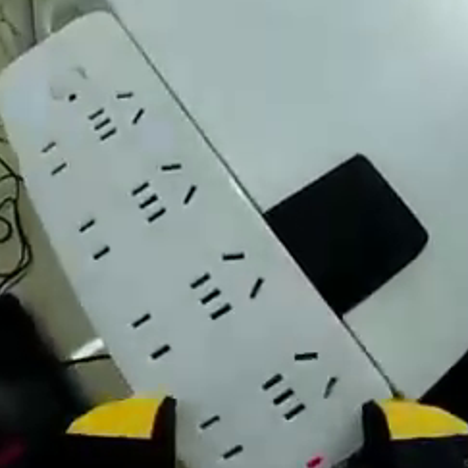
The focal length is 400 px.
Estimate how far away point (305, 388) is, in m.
0.12
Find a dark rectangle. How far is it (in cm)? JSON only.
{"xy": [353, 234], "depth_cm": 16.0}
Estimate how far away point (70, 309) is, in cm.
84.2
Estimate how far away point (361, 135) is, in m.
0.18
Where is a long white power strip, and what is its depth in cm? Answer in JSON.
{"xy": [207, 314], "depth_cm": 13.3}
